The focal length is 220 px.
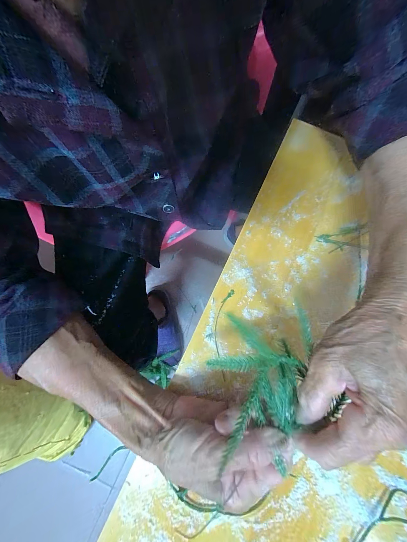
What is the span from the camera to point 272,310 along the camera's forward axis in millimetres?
261

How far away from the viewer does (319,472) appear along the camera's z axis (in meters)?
0.23

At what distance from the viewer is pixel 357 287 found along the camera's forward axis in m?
0.27

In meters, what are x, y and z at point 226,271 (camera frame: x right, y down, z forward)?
(0.028, 0.001, 0.270)

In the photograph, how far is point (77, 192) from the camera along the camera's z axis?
0.22 m

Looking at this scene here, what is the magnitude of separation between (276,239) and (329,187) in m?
0.11

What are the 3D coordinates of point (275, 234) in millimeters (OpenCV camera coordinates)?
(91, -45, 281)

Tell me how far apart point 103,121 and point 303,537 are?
401mm

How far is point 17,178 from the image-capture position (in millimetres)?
176

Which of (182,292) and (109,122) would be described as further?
(182,292)

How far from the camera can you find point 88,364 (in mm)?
224

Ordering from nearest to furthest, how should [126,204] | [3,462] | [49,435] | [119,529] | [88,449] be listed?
[119,529] → [126,204] → [3,462] → [49,435] → [88,449]

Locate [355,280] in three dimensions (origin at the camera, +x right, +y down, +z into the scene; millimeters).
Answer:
(186, 11, 273)

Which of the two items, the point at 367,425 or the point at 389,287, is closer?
the point at 367,425

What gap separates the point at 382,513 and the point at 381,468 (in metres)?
0.04

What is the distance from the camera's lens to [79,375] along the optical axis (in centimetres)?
21.7

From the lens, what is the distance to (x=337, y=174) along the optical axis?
30.3cm

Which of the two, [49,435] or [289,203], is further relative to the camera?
[49,435]

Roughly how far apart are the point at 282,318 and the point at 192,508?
20.9 cm

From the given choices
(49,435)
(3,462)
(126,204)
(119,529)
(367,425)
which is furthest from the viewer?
(49,435)

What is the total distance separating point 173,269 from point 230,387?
565 millimetres

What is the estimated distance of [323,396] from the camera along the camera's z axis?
153 millimetres

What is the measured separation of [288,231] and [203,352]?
0.18 metres
